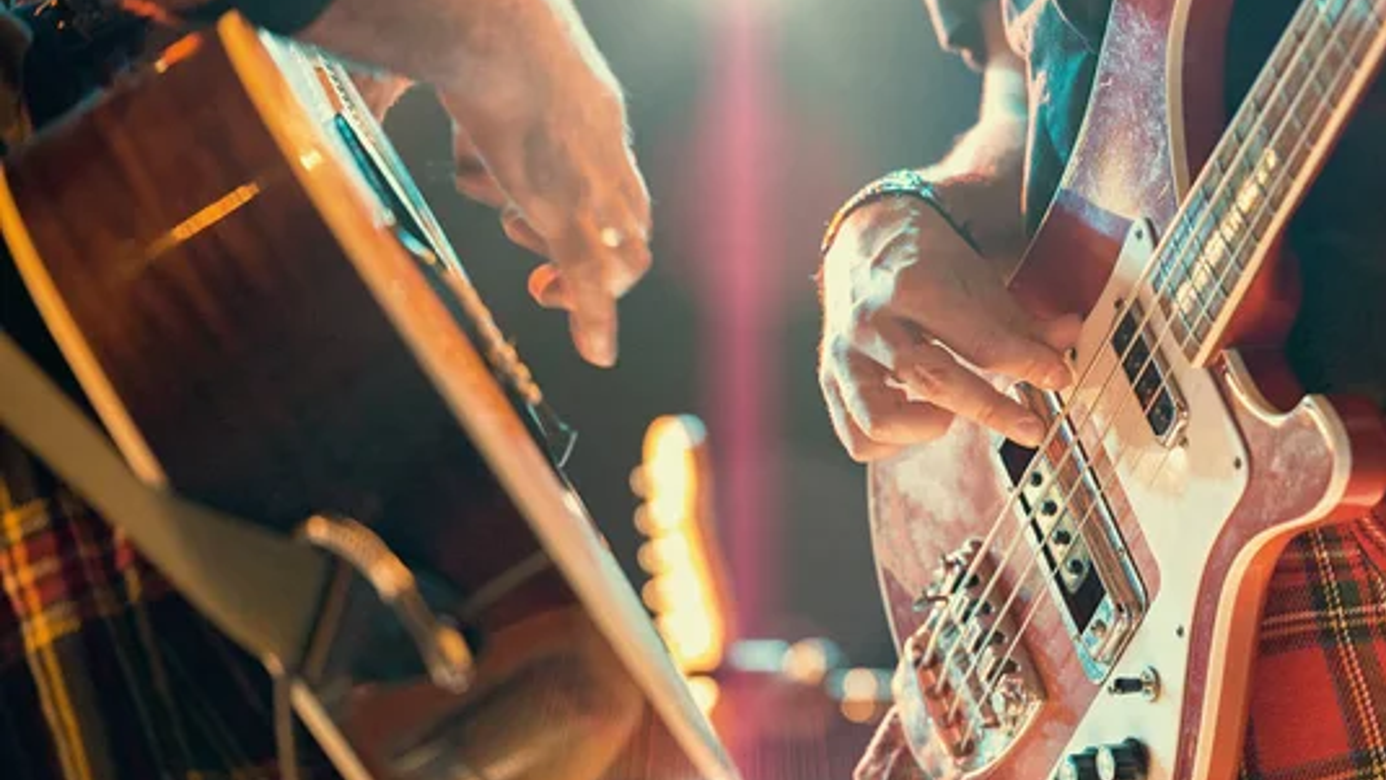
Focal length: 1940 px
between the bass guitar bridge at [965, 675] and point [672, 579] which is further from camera point [672, 579]
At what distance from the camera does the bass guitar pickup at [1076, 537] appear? 30.1 inches
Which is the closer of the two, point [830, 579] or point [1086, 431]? point [1086, 431]
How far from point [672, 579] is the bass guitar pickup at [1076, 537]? 16.9 inches
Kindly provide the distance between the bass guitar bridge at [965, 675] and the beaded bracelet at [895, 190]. 8.2 inches
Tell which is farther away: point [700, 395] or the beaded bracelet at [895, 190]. point [700, 395]
